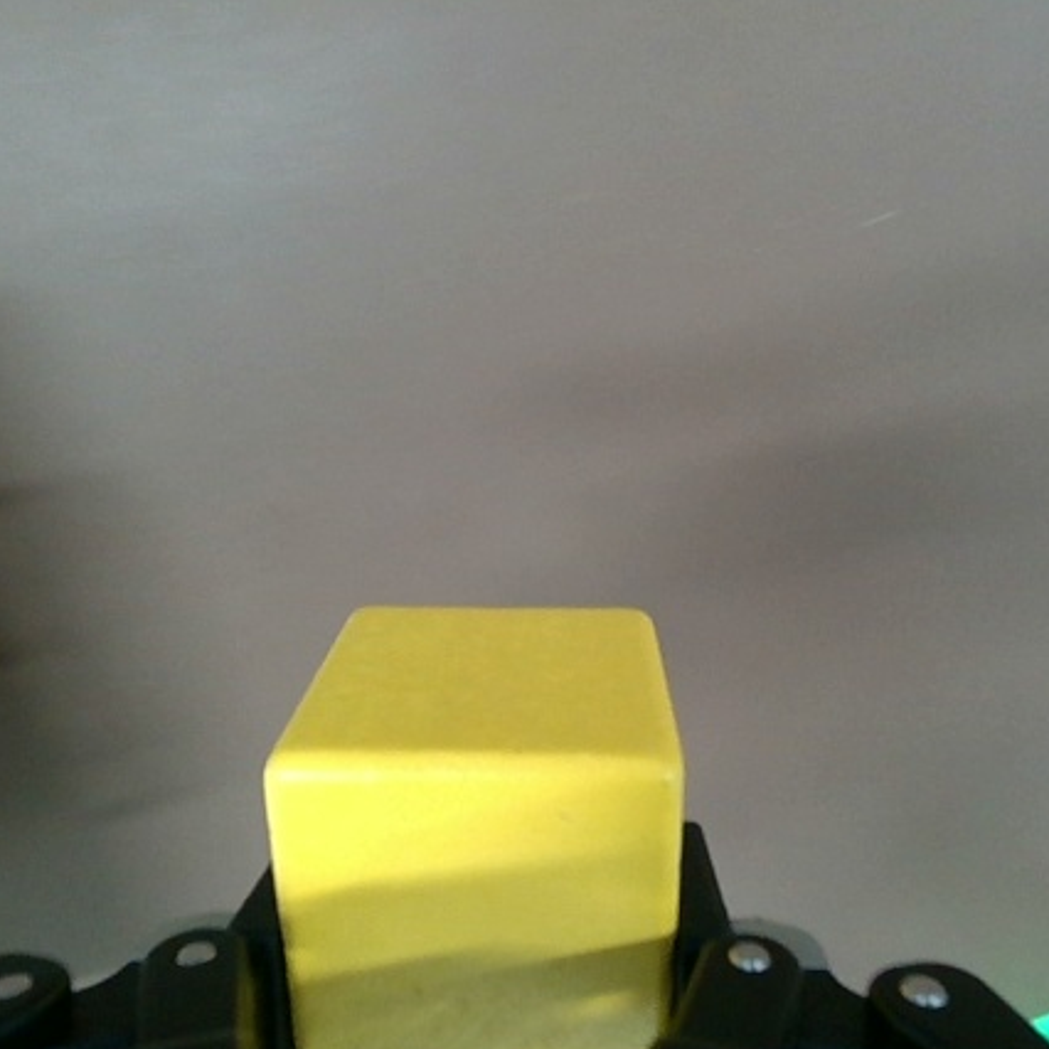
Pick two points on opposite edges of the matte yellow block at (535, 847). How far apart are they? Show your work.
Real span ~ 4.8 cm
Edges: (272, 847), (678, 847)
Span in pixels = 678 - 272 = 406 px
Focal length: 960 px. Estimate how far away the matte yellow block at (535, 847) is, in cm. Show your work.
Depth = focal length * real span / span in pixels = 960 * 4.8 / 406 = 11.3 cm
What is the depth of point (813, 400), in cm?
43.5
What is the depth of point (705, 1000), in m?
0.106
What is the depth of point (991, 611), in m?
0.475
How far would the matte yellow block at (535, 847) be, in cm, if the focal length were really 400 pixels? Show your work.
Depth = focal length * real span / span in pixels = 400 * 4.8 / 406 = 4.7 cm
